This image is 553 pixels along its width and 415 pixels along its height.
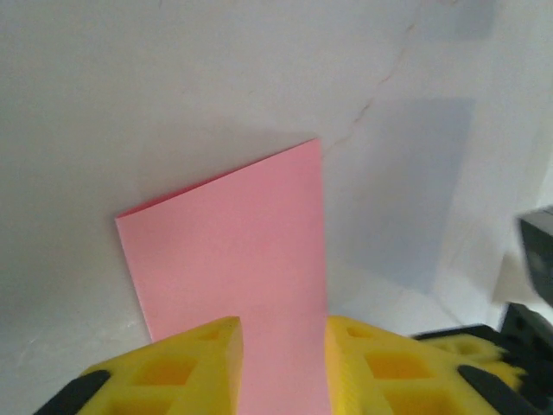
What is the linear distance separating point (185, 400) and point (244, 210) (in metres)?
0.087

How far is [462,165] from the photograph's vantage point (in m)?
0.312

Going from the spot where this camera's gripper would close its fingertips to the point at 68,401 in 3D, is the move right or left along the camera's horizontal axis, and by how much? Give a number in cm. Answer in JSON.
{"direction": "left", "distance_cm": 3.6}

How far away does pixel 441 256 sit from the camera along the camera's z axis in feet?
1.083

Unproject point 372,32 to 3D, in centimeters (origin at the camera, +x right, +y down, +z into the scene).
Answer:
(4.8, -8.7, 16.8)

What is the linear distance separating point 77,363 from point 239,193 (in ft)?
0.252

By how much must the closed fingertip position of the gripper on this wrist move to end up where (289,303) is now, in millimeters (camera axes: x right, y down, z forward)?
(5, 14, 80)

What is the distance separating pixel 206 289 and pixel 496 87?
34.7cm

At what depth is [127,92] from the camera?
9.5 cm

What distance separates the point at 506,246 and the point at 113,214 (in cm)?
65.2

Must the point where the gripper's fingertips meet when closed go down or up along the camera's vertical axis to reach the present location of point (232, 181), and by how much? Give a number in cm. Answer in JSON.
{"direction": "up", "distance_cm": 4.4}

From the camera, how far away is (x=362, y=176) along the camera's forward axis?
0.633ft

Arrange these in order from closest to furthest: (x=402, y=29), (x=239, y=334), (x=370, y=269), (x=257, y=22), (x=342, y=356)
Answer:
(x=342, y=356), (x=239, y=334), (x=257, y=22), (x=402, y=29), (x=370, y=269)

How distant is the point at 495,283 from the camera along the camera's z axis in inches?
22.89

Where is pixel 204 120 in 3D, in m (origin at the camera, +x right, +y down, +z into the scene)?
(-0.024, -0.029, 0.114)

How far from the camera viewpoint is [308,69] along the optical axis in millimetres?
143

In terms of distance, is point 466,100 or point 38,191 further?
point 466,100

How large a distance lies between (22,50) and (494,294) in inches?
29.97

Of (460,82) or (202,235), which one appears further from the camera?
(460,82)

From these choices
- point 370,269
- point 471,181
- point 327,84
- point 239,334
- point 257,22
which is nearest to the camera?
point 239,334

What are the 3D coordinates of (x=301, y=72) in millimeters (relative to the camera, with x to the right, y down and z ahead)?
(10, -56, 140)

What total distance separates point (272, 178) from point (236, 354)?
7.6 cm

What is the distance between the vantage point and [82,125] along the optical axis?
0.293ft

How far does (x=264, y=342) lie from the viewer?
166mm

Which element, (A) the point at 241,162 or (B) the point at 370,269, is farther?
(B) the point at 370,269

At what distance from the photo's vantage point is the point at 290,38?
13.2 cm

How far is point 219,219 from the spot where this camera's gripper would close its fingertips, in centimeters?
5.2
